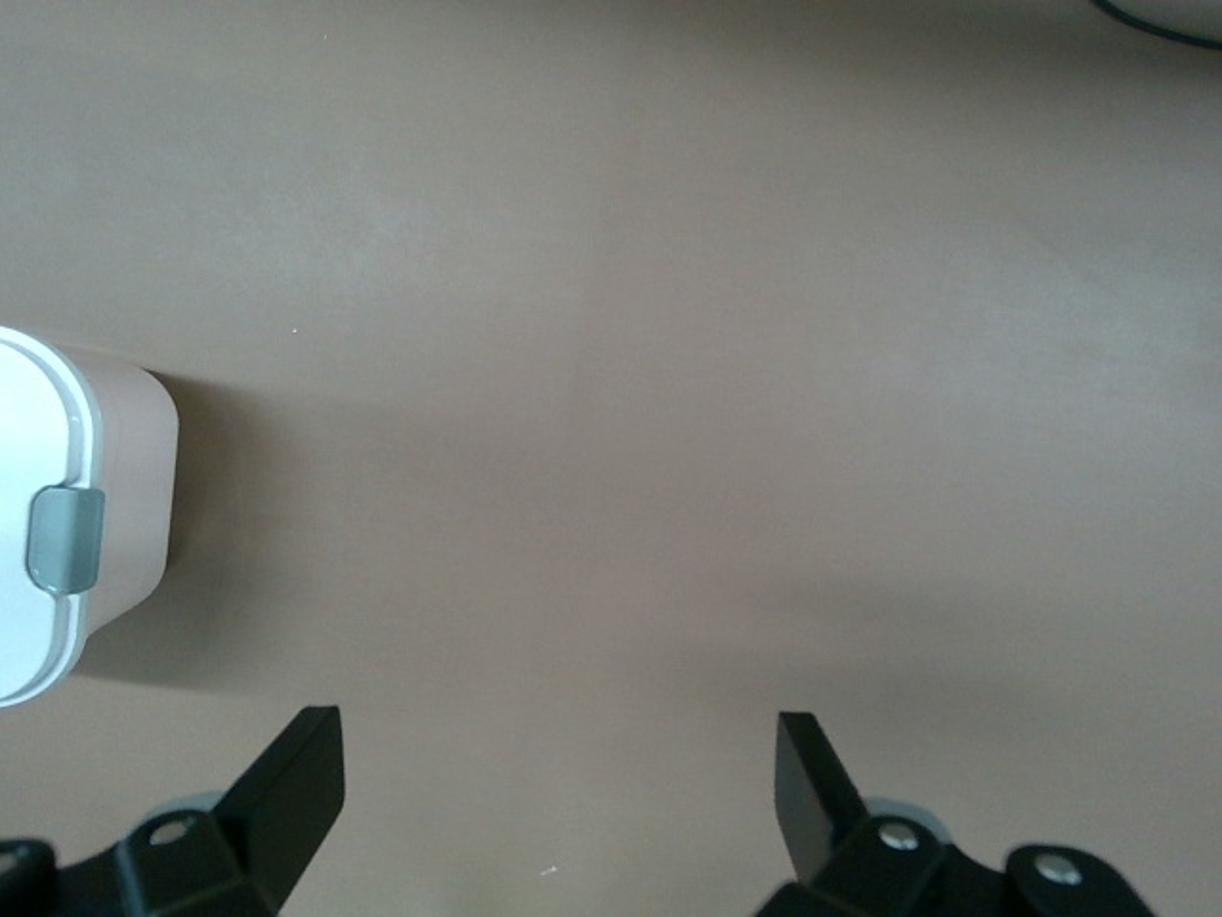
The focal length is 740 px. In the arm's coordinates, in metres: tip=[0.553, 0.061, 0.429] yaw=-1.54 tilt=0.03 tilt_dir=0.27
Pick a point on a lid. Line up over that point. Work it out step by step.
Lid: pixel (52, 505)
Spot straight below the gripper: (600, 486)
Offset right in the image: about -0.324 m
Offset up in the image: about 0.013 m, after correcting for the viewing angle (in raw pixels, the point is below the landing spot)
Image right, in the arm's axes = (cos(yaw), sin(yaw)) = (cos(-1.54), sin(-1.54)) = (0.031, -1.000)
Image up, in the arm's axes = (-sin(yaw), cos(yaw)) = (1.000, 0.031)
Move = offset right * image right + offset up * image up = -0.324 * (0.031, -1.000) + 0.013 * (1.000, 0.031) = (0.003, 0.324) m
Target = tip + move = (0.553, 0.061) + (0.003, 0.324) = (0.556, 0.385) m
Distance to move = sqrt(0.003^2 + 0.324^2) = 0.324 m
Lined up before the move (within 0.02 m)? 0.324 >= 0.02, so no
